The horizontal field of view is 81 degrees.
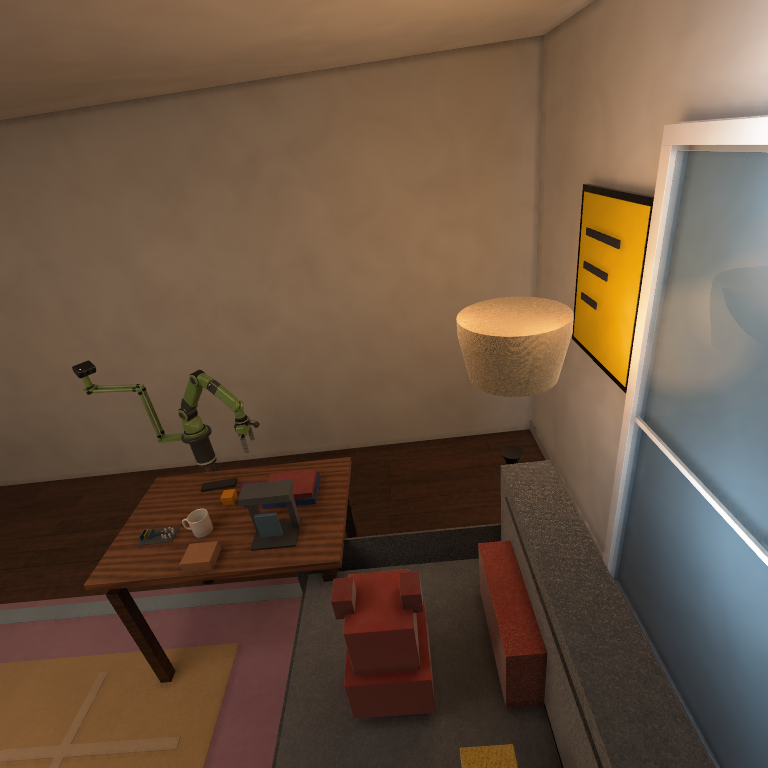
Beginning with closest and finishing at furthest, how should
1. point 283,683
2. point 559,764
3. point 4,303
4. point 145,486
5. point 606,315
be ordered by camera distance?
point 559,764 < point 606,315 < point 283,683 < point 4,303 < point 145,486

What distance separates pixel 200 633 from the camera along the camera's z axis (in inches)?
98.60

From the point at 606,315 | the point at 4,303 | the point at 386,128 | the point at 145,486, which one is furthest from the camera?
the point at 145,486

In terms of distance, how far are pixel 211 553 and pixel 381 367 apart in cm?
197.4

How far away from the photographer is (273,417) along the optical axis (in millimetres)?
3751

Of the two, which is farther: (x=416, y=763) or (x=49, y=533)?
(x=49, y=533)

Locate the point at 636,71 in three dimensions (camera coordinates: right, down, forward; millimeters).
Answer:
(953, -1179, 1698)

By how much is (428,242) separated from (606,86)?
136.5 centimetres

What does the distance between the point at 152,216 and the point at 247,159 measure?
763 mm

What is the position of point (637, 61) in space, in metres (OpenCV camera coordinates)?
(0.949, -1.207, 1.684)

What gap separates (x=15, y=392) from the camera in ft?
11.911

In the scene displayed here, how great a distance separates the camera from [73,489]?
389.6cm

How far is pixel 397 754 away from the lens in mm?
1351

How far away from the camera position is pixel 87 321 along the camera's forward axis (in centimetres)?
335.1

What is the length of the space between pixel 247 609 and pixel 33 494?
2627 mm

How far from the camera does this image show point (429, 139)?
2.802m

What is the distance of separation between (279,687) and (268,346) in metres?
2.201

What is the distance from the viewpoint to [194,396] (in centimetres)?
239.5

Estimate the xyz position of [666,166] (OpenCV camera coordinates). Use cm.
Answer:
(93.3, -71.9, 148.7)

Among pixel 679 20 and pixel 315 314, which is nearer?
pixel 679 20

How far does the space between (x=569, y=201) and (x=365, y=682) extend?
8.029 feet

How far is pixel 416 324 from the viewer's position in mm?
3372

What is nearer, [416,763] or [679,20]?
[416,763]
